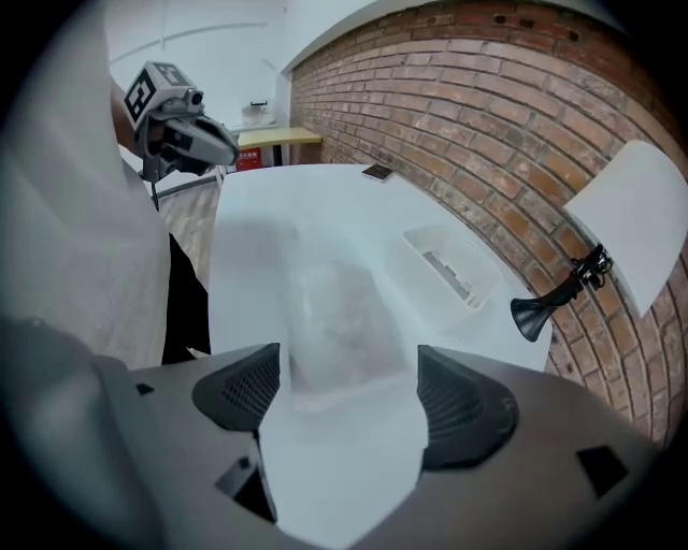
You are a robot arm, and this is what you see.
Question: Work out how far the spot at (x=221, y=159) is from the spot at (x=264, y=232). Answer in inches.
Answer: 5.2 in

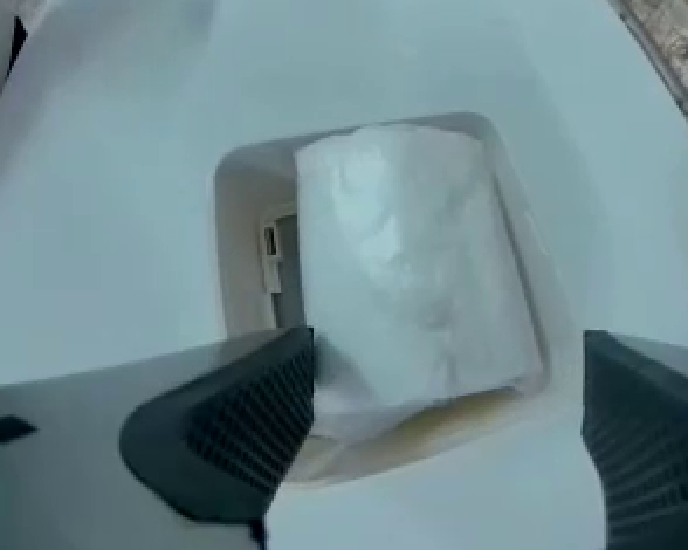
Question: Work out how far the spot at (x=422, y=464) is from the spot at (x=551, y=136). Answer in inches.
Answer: 8.8 in

